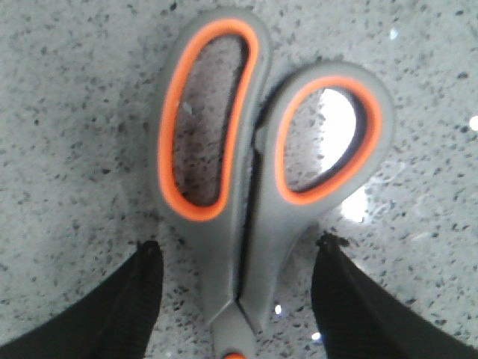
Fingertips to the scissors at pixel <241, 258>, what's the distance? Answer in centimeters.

1.3 centimetres

